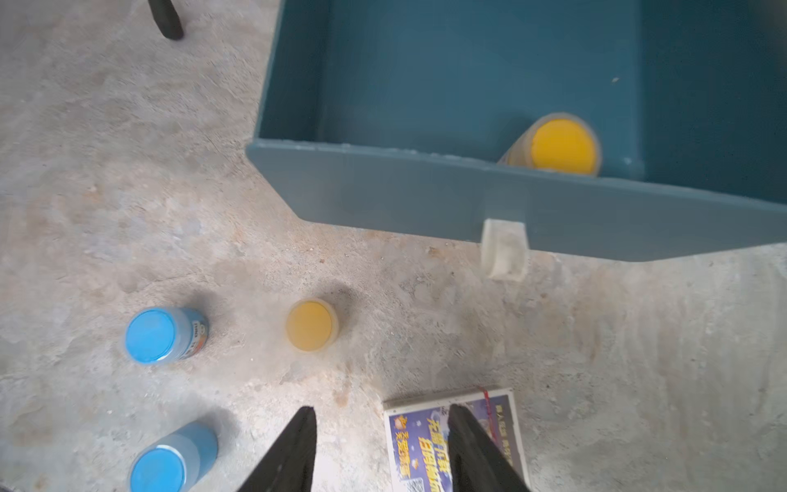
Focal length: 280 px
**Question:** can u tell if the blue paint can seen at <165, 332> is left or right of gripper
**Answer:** Left!

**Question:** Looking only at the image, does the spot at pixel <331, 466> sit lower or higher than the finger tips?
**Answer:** Lower

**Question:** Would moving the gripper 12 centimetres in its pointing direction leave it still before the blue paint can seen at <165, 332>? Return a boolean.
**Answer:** False

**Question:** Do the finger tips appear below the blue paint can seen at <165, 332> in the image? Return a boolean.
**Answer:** True

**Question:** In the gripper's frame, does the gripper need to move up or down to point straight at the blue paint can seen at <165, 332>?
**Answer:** Down

